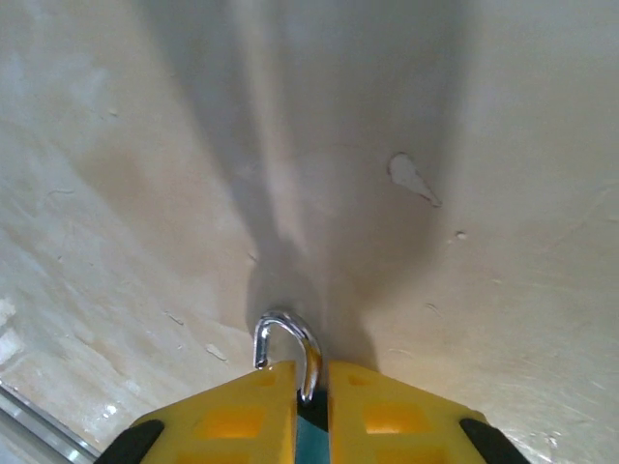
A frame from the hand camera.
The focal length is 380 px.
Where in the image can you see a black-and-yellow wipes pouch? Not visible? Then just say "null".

null

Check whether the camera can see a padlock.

Yes

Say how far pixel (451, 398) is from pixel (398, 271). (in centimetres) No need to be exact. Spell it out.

Three centimetres

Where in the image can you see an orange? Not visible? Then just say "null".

null

